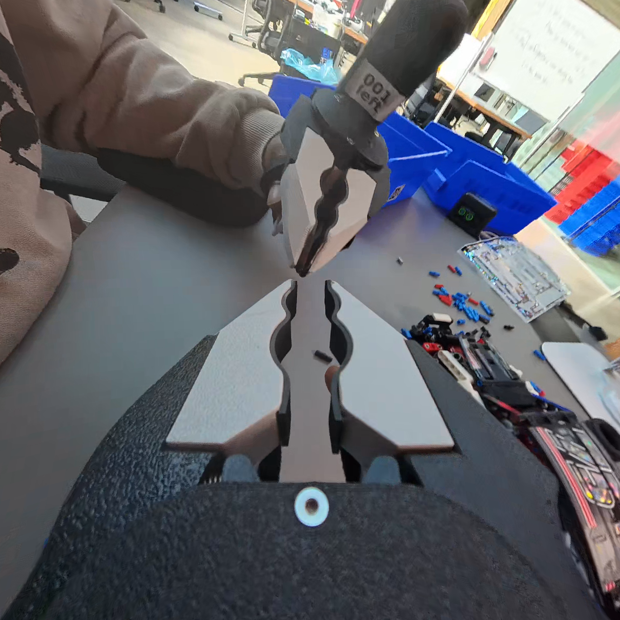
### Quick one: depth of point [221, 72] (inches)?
About 107.8 in.

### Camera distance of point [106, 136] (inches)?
About 11.1 in.

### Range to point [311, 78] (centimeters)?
About 216.6 cm.

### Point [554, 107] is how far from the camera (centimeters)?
About 240.0 cm.

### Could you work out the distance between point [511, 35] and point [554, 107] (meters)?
About 0.719 m.

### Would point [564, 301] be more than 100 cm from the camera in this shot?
No.

